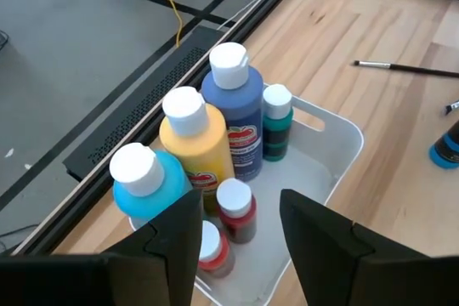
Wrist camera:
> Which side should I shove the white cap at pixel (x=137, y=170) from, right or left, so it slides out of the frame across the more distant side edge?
left
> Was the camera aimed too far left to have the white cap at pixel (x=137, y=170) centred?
no
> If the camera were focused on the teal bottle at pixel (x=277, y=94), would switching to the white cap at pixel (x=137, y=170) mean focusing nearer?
yes
